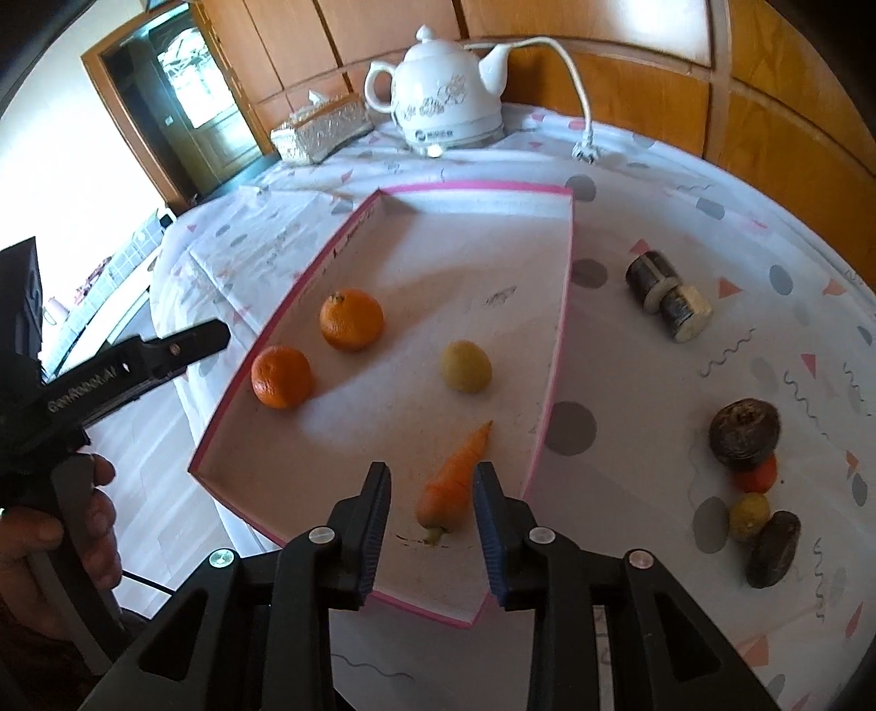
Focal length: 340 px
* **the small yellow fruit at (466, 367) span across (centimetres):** 2.8
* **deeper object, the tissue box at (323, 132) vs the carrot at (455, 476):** tissue box
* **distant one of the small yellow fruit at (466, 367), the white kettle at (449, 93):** white kettle
